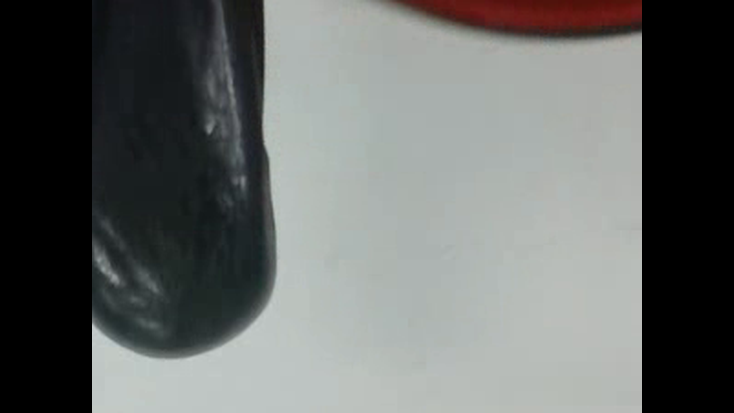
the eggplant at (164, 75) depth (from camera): 6 in
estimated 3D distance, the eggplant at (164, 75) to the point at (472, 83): 8 in
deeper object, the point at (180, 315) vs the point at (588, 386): the point at (588, 386)
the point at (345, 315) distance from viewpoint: 14 in
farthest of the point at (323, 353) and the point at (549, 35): the point at (323, 353)
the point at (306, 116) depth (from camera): 13 in
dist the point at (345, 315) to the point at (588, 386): 3 in
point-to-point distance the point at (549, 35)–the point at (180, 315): 7 in
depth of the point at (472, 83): 13 in
